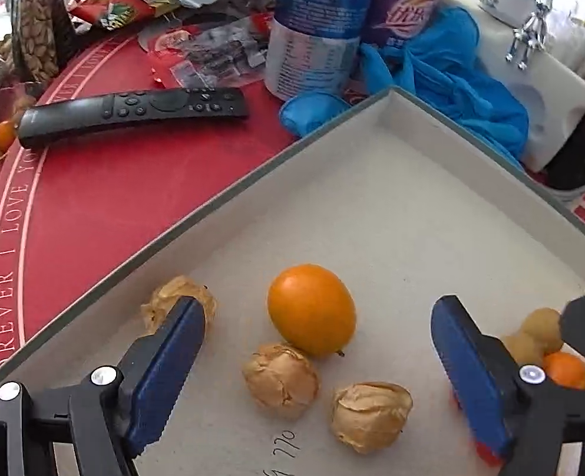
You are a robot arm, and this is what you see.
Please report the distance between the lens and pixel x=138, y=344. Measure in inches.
3.6
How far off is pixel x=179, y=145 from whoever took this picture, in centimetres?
21.4
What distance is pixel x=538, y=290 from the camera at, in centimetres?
18.8
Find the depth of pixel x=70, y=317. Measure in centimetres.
10.8
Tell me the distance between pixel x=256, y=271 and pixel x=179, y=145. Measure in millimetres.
102
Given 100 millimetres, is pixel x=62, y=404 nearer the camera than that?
yes
